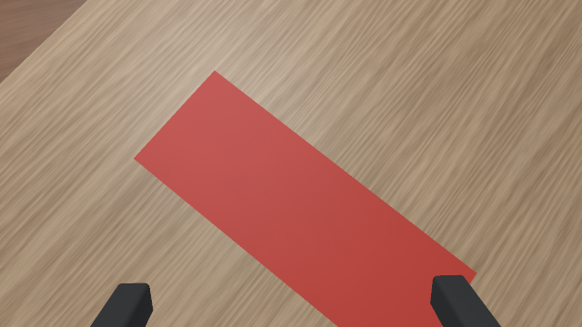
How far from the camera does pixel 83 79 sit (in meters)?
0.205

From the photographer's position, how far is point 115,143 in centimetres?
19.9

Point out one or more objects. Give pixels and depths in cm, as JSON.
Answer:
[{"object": "block", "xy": [297, 212], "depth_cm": 16.7}]

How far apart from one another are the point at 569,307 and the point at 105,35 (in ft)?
0.912

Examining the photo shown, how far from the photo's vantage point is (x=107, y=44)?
0.209m

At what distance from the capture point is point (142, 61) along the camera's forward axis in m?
0.208

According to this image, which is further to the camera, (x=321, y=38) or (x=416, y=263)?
(x=321, y=38)

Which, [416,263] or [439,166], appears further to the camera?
[439,166]

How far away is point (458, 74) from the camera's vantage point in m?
0.215

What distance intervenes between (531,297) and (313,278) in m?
0.116

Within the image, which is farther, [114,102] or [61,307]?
[114,102]

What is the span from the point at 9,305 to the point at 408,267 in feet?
0.603

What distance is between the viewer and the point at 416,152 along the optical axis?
20.5 cm

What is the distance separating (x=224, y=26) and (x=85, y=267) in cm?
14.3

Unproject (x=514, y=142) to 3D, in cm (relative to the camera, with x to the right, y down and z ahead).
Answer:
(12.0, -1.2, 20.8)

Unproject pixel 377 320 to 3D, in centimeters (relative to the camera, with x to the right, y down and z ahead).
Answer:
(3.6, 6.5, 15.9)

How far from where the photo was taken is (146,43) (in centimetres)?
21.1

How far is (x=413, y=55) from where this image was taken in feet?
0.709
